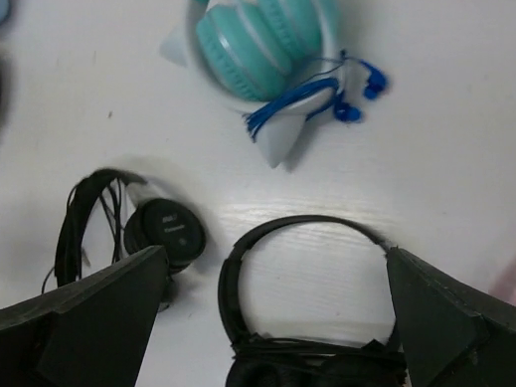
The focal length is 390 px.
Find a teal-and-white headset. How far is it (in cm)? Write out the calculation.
Pixel: (243, 48)
Opposite edges: (207, 87), (337, 10)
Apparent span = √((337 - 207)² + (87 - 10)²) = 151 px
Physical span ≈ 12.2 cm
Distance = focal length · physical span / apparent span = 390 · 12.2 / 151 = 31.5 cm
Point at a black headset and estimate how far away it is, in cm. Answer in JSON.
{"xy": [284, 381], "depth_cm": 28.7}
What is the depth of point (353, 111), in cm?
32.0
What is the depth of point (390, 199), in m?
0.312
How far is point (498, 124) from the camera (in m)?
0.287
